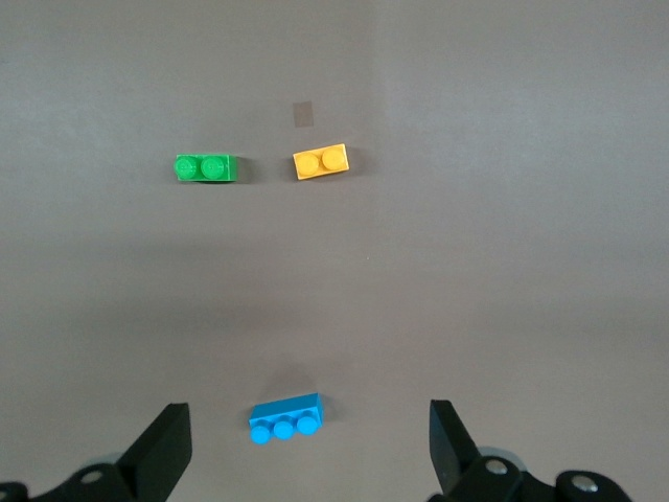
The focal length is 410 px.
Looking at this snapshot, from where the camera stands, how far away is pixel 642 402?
581mm

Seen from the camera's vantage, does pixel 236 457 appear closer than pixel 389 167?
No

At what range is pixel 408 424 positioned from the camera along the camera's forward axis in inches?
23.08

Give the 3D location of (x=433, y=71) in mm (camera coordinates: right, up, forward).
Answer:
(119, 229, 501)

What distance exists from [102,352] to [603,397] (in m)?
0.718

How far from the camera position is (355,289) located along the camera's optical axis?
55.0 centimetres

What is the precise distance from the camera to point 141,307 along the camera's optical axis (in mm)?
554

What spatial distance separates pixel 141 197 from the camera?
1.730 ft

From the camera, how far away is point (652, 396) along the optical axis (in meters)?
0.579

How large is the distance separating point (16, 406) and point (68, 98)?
0.439 metres

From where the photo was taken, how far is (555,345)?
0.565 meters

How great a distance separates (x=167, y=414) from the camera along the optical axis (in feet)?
0.522

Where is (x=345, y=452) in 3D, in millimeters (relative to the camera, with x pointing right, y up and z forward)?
(11, -290, 594)

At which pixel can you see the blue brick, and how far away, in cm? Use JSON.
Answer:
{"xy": [285, 419], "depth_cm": 53.6}

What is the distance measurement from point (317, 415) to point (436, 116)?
419 mm

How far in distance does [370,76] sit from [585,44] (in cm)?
26.8

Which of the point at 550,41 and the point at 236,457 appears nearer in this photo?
the point at 550,41

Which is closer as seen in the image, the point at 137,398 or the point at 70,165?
the point at 70,165
